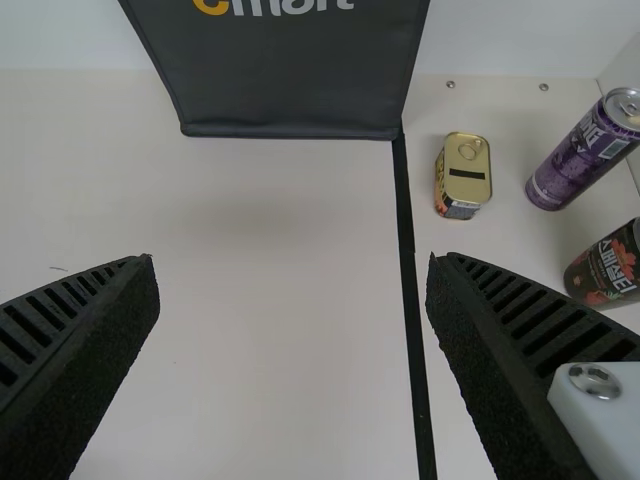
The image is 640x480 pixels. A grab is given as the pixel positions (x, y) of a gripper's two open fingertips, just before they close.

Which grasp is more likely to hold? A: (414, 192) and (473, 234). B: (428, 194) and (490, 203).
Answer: B

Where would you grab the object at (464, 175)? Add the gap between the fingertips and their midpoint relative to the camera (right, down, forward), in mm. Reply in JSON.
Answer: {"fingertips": [[426, 175], [490, 205]], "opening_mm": 86, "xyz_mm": [171, -61, 488]}

